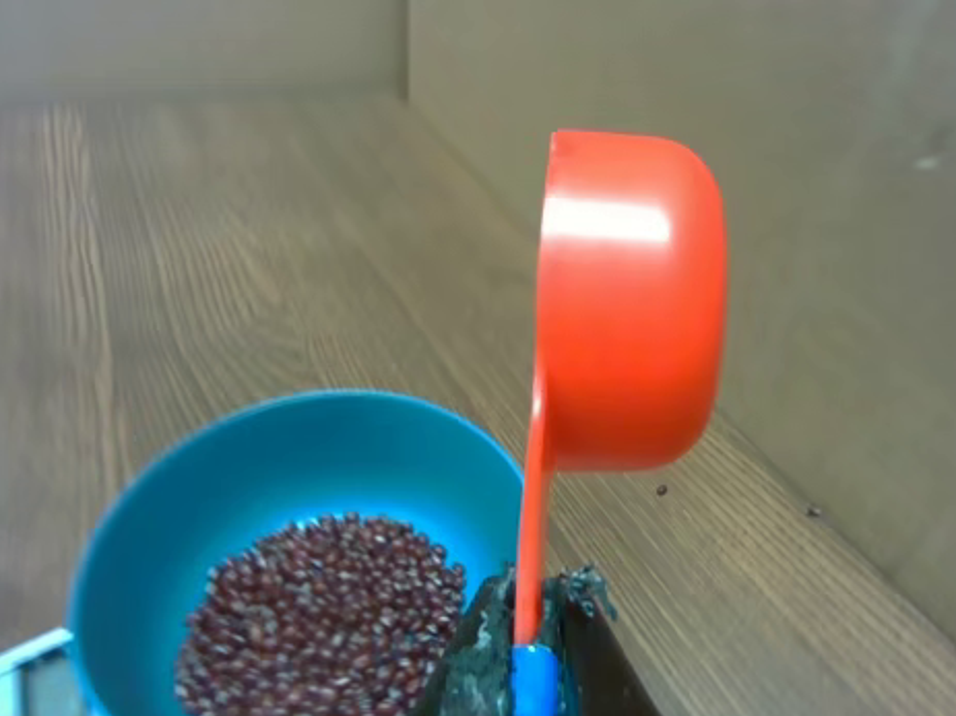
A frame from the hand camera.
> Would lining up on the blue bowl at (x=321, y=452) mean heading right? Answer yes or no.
no
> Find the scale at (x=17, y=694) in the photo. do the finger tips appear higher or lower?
In the photo, the finger tips appear higher than the scale at (x=17, y=694).
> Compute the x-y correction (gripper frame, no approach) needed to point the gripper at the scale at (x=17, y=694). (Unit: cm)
To line the gripper up with the scale at (x=17, y=694) in its own frame, it should move 22.5 cm to the left and 16.9 cm down.
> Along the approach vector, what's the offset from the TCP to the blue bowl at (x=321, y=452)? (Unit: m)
Around 0.204 m forward.
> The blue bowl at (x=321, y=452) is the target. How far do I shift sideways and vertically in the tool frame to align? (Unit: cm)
It's 11.3 cm to the left and 10.0 cm down in the gripper's frame.
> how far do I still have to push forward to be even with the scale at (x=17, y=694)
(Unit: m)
0.123 m in the pointing direction.
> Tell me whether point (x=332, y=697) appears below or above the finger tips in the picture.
Point (x=332, y=697) appears below the finger tips in the picture.
